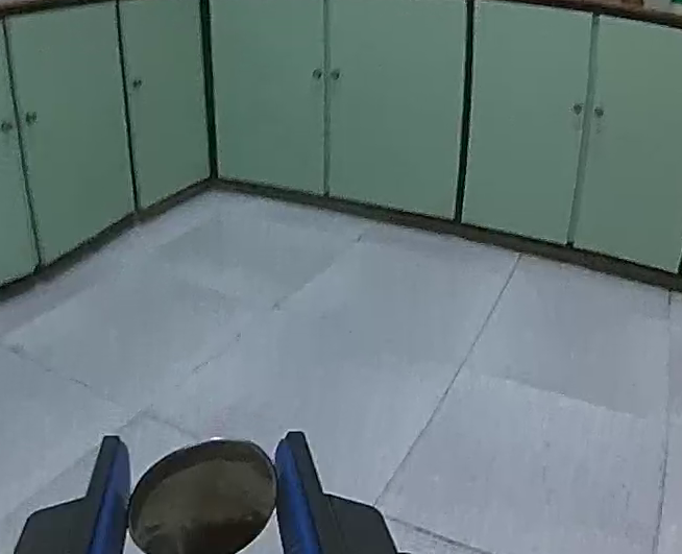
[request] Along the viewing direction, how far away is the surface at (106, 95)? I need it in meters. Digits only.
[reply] 1.737
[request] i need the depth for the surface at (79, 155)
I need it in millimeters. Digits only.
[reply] 1692
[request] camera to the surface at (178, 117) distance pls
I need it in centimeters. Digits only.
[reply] 209.0
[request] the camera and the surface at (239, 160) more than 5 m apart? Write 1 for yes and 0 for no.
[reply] 0
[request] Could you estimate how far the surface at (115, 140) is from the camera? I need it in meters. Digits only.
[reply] 1.816
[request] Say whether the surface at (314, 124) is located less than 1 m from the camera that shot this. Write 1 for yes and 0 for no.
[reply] 0
